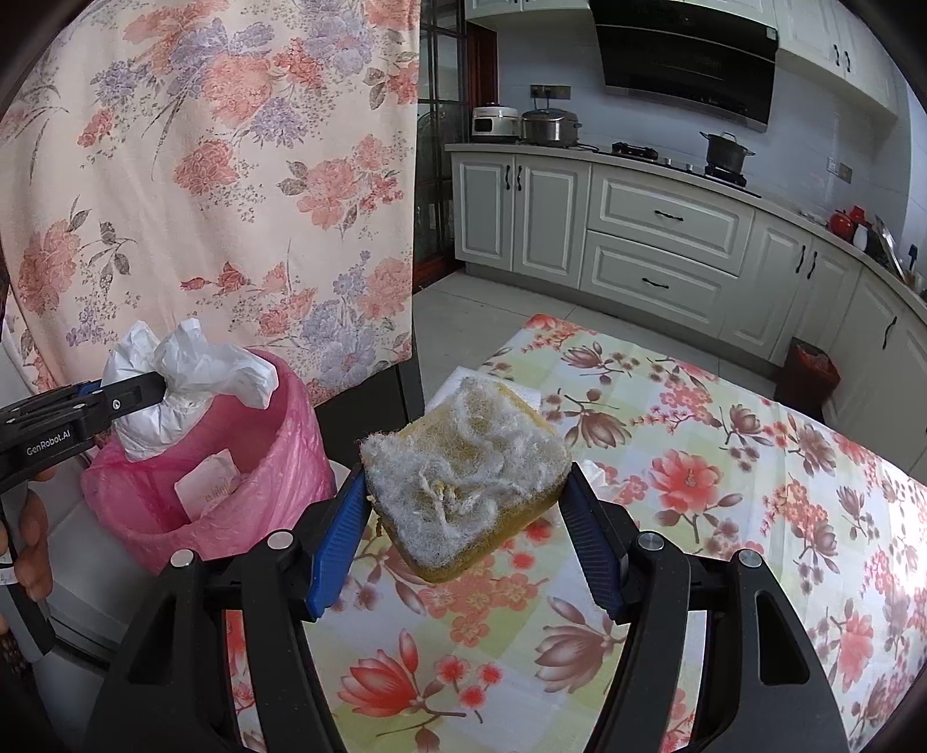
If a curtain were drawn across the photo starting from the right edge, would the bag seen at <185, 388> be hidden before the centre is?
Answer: No
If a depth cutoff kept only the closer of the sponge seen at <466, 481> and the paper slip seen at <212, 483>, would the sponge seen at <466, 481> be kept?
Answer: Yes
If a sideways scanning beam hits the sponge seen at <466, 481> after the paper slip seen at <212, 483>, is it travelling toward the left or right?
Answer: Right
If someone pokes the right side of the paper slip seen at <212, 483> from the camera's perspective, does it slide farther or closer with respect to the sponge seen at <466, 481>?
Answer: Farther
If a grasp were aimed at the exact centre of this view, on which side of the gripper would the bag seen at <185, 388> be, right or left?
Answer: Left
